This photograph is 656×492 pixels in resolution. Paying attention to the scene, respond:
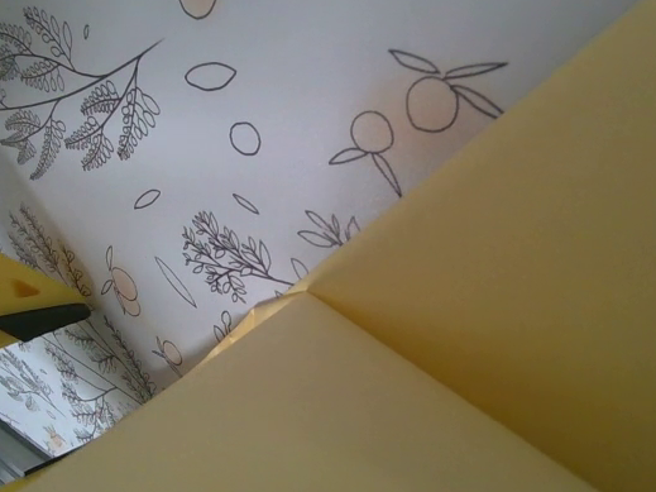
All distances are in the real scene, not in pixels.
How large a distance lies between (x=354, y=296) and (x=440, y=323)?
0.01 meters

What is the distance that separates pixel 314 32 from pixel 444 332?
0.04 metres

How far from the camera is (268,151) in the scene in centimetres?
7.6

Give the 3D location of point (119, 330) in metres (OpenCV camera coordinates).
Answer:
(-0.056, 0.023, 0.130)

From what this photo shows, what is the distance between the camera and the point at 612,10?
4.6 centimetres

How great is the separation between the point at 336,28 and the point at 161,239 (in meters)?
0.06

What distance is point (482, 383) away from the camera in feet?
0.23

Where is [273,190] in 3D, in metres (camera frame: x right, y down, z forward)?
(-0.009, -0.009, 0.079)

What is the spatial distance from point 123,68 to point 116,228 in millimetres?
38

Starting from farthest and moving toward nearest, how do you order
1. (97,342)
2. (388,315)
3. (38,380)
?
(38,380)
(97,342)
(388,315)

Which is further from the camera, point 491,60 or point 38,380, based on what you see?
point 38,380

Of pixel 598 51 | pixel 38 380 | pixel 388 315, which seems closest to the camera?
pixel 598 51

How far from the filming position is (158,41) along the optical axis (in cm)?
8.0

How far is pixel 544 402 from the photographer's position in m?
0.07

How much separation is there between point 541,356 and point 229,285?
57mm

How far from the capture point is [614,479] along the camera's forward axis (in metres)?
0.06

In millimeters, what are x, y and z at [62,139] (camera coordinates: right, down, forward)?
(-60, -24, 109)

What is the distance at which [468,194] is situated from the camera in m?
0.06

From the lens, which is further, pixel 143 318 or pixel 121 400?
pixel 121 400

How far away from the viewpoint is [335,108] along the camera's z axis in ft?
0.22

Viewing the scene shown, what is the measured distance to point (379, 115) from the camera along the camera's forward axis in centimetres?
6.3

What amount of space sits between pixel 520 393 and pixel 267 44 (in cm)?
5.9
